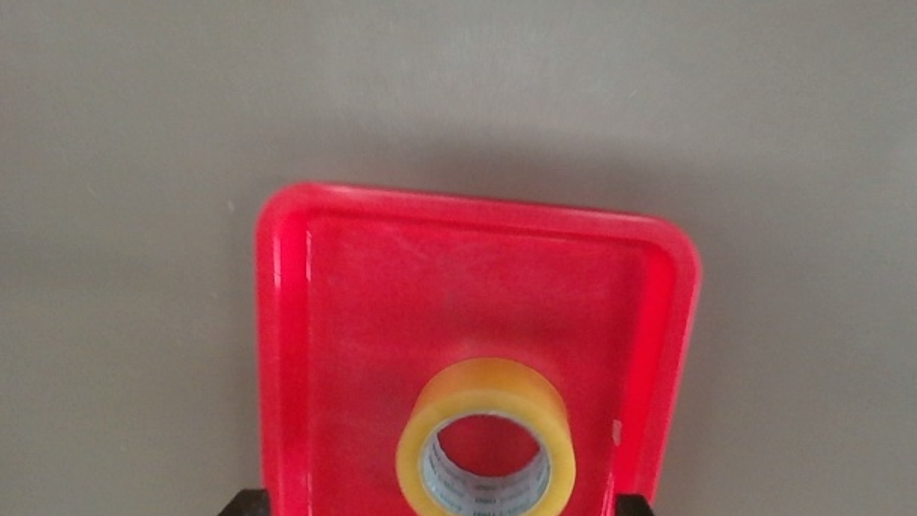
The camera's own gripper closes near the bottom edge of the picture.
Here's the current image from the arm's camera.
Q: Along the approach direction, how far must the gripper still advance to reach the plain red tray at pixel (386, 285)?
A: 229mm from the fingertips.
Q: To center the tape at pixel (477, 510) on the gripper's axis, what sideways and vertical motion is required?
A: The gripper should go 7mm right and 109mm down.
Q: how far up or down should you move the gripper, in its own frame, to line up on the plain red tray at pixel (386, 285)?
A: Shift 40mm up.
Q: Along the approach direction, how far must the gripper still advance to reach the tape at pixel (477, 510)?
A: 212mm from the fingertips.
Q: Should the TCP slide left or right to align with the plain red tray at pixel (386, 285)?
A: I'm going with left.
